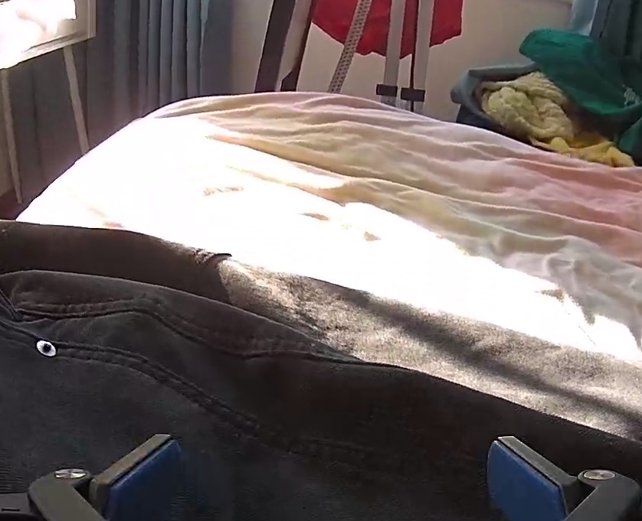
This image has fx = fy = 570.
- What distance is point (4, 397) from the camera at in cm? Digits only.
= 17.9
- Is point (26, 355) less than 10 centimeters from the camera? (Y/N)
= N.
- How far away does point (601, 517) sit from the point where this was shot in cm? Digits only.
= 7.7
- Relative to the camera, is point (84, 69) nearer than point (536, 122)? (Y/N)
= N.
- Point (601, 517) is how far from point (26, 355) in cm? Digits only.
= 21.0
